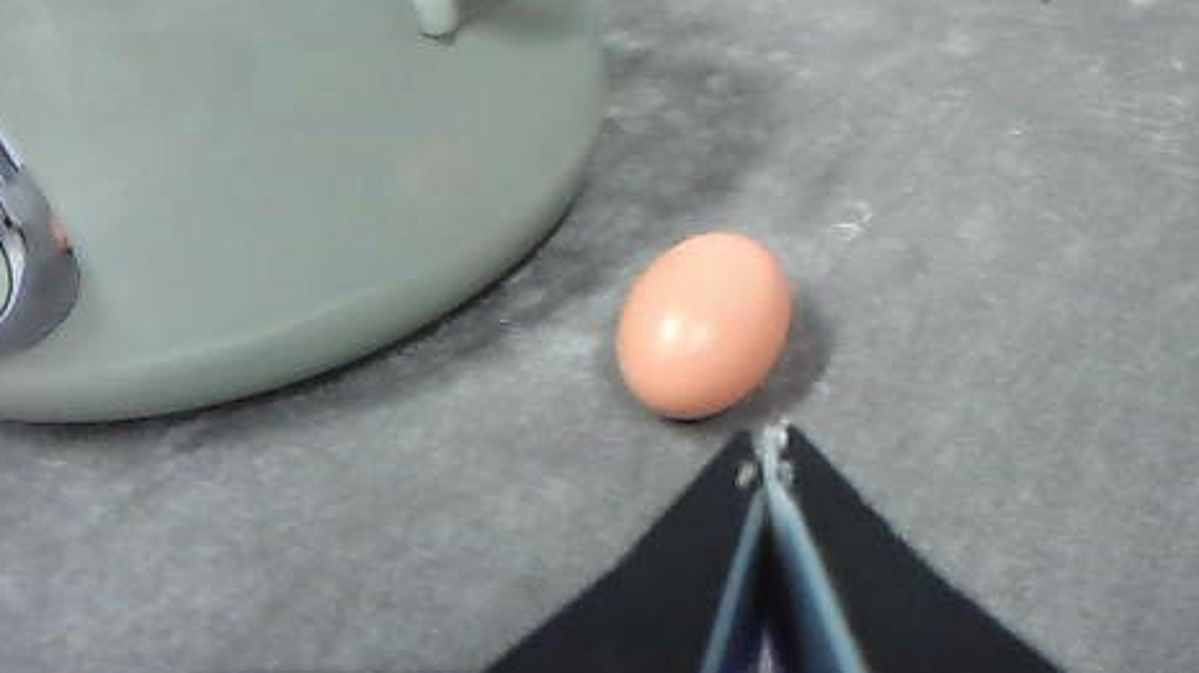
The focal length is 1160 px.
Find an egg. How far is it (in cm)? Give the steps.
Location: (702, 323)
Opposite edges: (634, 395), (773, 256)
Span in the image = sqrt((773 - 634)^2 + (395 - 256)^2) = 197 px
Real span: about 5.3 cm
Depth = focal length * real span / span in the image = 1160 * 5.3 / 197 = 31.2 cm
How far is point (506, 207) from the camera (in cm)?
33.1
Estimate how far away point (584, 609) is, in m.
0.088
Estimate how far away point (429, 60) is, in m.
0.293
